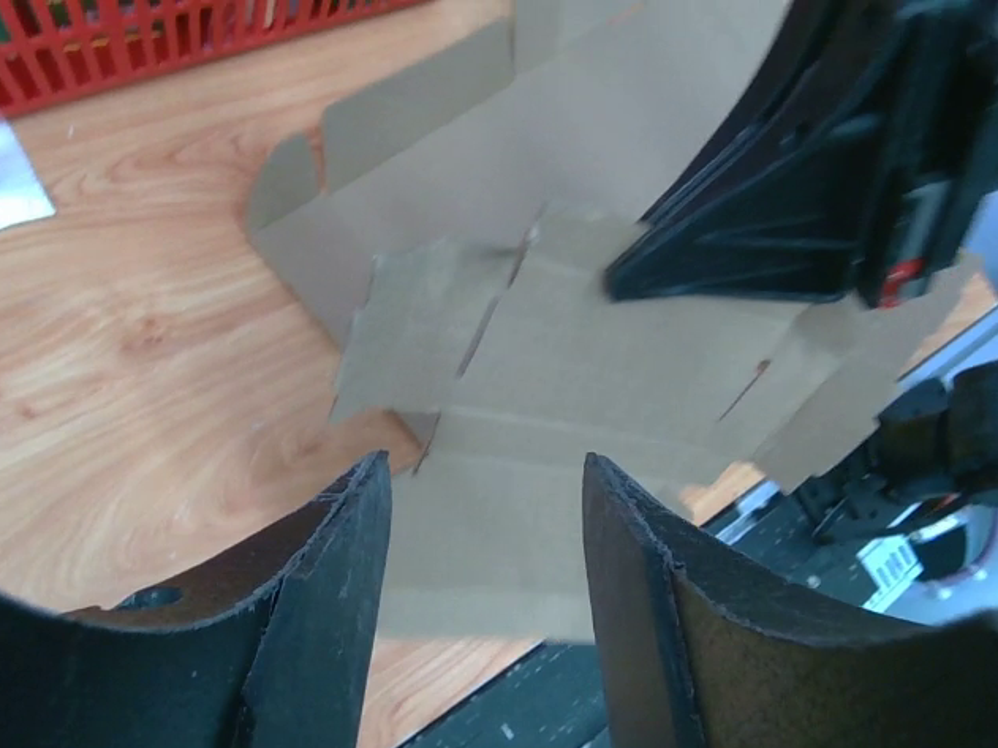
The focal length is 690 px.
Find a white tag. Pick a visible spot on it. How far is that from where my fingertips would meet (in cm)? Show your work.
Where the fingertips would meet: pixel (485, 466), depth ≈ 14.9 cm
White tag: pixel (886, 557), depth ≈ 52.6 cm
Ahead = object depth − fingertip depth = 52.6 − 14.9 = 37.7 cm
Right of the fingertips ≈ 30.8 cm
Down from the fingertips ≈ 11.5 cm
Distance = √(ahead² + right² + down²) = √(37.7² + 30.8² + 11.5²) = 50.0 cm
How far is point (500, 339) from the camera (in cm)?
25.0
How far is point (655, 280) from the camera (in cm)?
23.8
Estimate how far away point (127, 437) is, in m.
0.376
